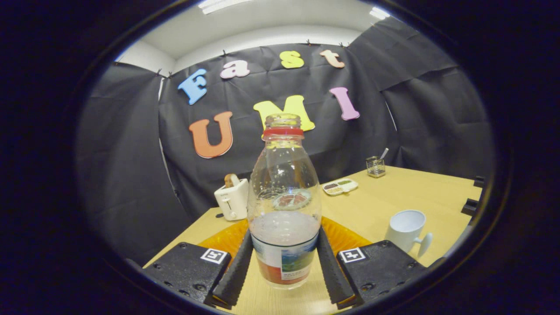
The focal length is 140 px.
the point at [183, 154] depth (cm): 79.6
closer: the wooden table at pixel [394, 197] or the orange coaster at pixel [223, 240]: orange coaster
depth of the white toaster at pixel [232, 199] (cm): 54.0
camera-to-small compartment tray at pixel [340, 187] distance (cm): 62.8
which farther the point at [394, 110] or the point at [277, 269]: point at [394, 110]
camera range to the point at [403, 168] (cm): 60.2
